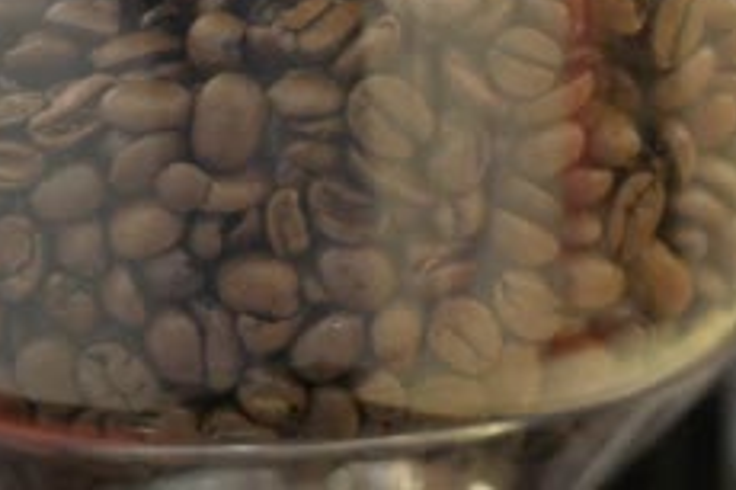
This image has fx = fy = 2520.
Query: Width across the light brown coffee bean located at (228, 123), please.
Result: Roughly 0.8 centimetres.
